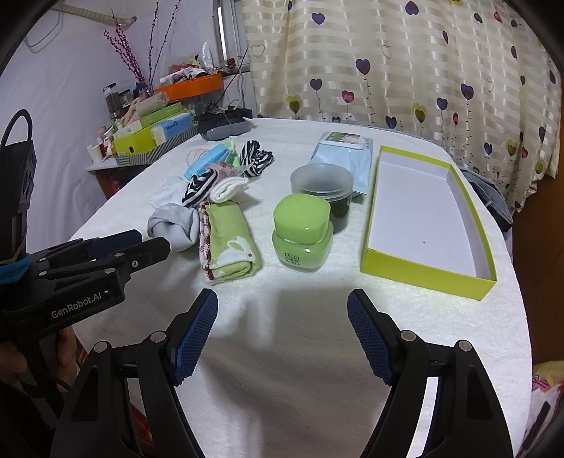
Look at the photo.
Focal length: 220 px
Set the gripper width for the green jar at (302,236): how wide is it (inches)? Round it.
2 inches

I'd like the distance from the camera to the green jar at (302,236). Report lengths in inches. Round it.
7 inches

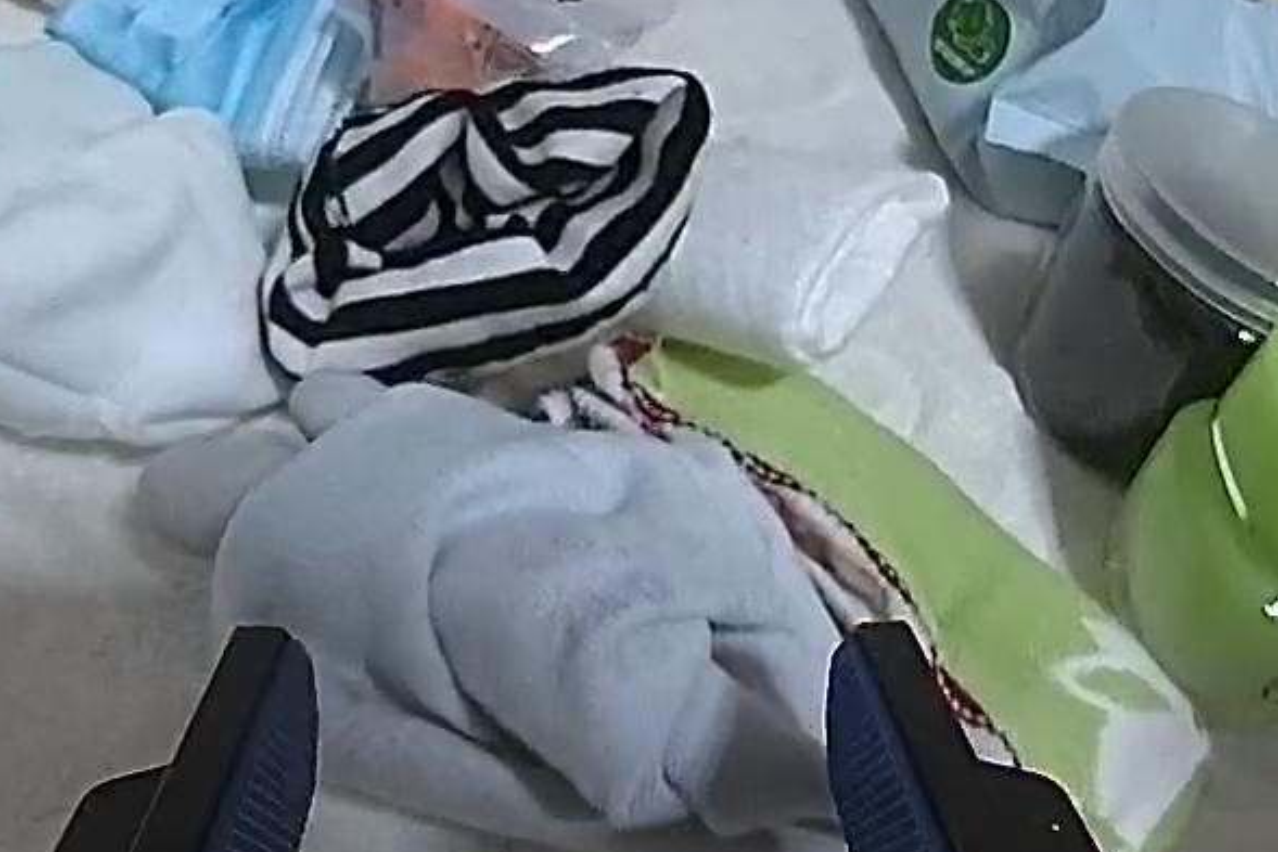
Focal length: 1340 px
I'd like the distance from the camera to the blue face-mask pack at (211,7). Report lengths in inches. Round it.
9 inches

